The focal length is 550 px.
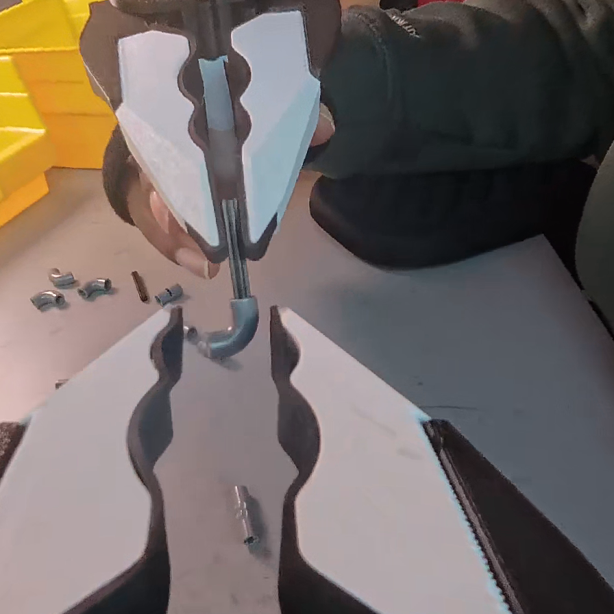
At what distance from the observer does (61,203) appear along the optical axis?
44.5 centimetres

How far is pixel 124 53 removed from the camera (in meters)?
0.192

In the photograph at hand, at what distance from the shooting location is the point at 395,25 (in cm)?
33.9

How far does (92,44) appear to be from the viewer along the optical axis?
19.6cm

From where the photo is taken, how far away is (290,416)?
11.0cm

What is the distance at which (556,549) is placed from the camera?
0.247 ft
